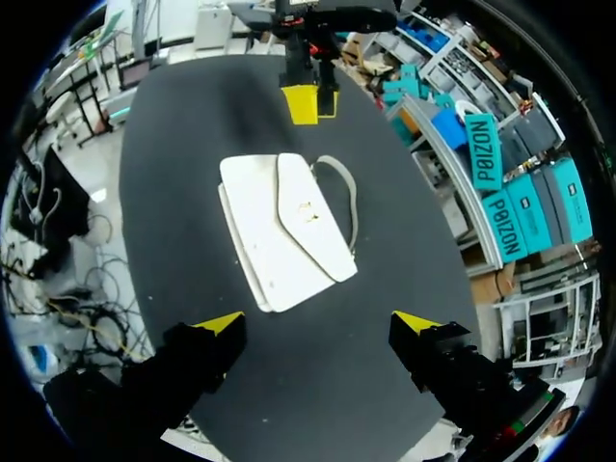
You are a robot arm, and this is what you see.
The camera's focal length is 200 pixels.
nearest to cam (the spot at [191, 254]|the spot at [468, 157]): The spot at [191, 254].
the spot at [369, 138] depth beyond the spot at [304, 296]: 24 cm.
the spot at [487, 233] depth (from camera): 69 cm.
